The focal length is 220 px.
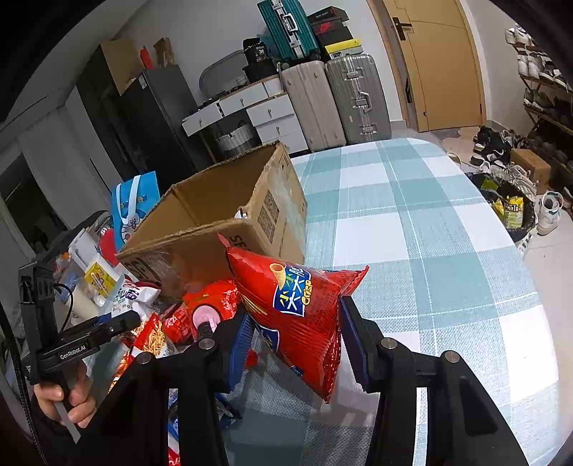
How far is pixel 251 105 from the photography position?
4.885ft

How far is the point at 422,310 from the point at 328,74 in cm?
169.9

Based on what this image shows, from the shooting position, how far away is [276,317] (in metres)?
0.09

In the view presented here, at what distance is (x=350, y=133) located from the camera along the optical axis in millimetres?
1516

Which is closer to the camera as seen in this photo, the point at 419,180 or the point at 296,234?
the point at 296,234

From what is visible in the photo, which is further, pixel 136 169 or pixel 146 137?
pixel 136 169

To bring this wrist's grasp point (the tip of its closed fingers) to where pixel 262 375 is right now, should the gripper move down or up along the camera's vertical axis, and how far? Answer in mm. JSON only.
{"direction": "down", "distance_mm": 70}

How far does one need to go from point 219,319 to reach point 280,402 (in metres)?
0.08

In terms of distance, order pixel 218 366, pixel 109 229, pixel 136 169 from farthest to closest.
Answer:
pixel 136 169
pixel 109 229
pixel 218 366

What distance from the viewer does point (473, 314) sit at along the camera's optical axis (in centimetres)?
13.4

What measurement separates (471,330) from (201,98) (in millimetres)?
2651

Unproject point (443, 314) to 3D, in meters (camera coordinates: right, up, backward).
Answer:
(0.120, -0.055, -0.145)

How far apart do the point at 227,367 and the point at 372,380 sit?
0.157ft

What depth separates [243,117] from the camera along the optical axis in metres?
1.93

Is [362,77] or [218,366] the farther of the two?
[362,77]

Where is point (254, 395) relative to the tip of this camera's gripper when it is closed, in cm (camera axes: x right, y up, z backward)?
(-3.6, -8.4, -1.8)

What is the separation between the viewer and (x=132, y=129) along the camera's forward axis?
64.20 inches

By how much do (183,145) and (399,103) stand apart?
2.12 meters

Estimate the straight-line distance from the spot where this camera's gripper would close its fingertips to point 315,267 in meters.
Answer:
0.10

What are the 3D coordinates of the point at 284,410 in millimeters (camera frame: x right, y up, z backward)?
(-9, -122, -133)

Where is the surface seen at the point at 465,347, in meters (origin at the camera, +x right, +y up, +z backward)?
(0.129, -0.077, -0.119)

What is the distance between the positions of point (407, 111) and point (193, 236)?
226.4 centimetres

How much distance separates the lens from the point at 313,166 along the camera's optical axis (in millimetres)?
427

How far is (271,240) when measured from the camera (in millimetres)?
161

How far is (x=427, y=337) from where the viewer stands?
0.14 metres

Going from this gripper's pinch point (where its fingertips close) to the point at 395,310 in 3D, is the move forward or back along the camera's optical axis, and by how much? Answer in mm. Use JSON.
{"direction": "forward", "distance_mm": 35}

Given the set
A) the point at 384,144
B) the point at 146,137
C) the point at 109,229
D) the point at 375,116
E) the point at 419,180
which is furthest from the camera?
the point at 146,137
